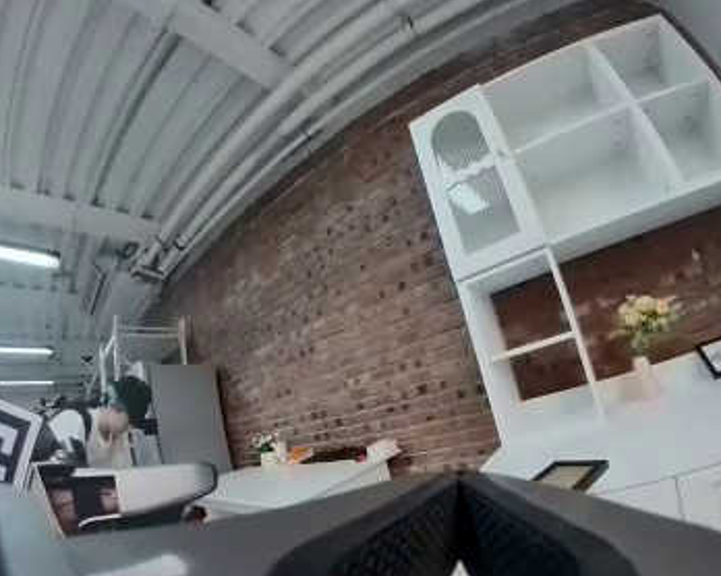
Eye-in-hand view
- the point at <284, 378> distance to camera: 73 inches
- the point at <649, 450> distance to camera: 13 inches
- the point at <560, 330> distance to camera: 36 inches
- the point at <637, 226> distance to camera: 27 inches
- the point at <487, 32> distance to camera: 51 inches
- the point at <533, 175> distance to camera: 37 inches
